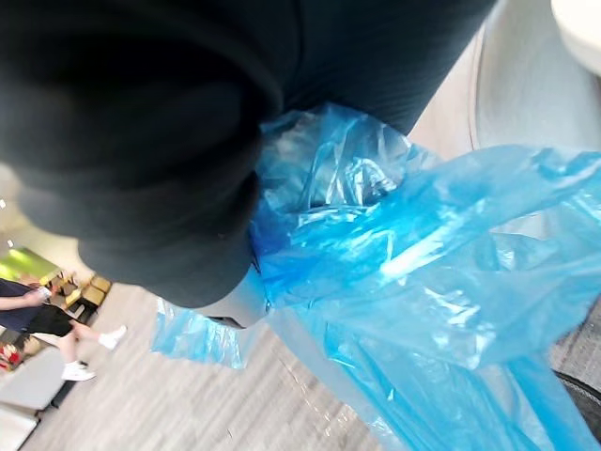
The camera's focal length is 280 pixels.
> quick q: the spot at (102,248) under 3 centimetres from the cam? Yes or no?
No.
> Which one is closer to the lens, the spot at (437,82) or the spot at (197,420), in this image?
The spot at (437,82).
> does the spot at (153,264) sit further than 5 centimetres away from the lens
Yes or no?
Yes.
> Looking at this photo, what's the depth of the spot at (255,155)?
6.3 centimetres.
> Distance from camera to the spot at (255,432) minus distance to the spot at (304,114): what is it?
83.2 centimetres.
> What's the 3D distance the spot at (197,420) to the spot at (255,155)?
133.1 centimetres.
